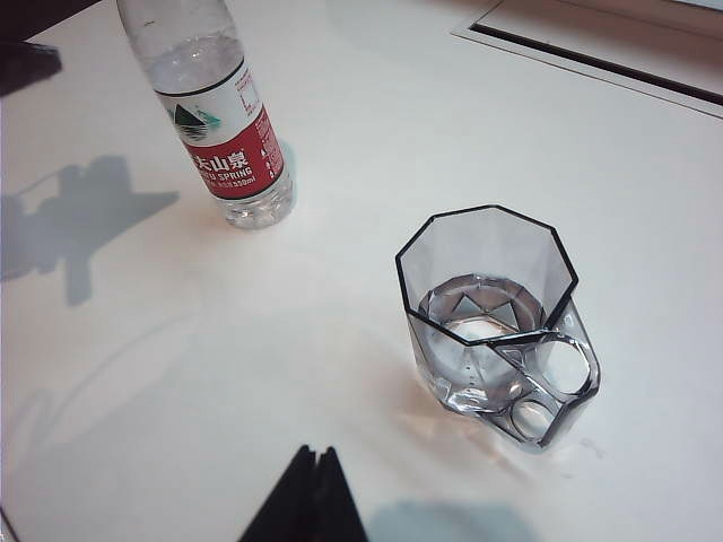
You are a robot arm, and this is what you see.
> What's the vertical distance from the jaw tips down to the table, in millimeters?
197 millimeters
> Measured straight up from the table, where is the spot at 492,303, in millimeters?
30 millimeters
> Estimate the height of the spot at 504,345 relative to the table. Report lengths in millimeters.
98 millimeters
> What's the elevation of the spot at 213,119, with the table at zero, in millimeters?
107 millimeters
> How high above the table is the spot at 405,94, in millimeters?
0 millimeters
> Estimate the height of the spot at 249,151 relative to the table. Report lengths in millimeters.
75 millimeters
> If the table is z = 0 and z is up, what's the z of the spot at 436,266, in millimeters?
68 millimeters
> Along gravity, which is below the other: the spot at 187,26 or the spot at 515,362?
the spot at 515,362
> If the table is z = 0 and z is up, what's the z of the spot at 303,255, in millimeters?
0 millimeters
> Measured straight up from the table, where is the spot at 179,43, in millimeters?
160 millimeters
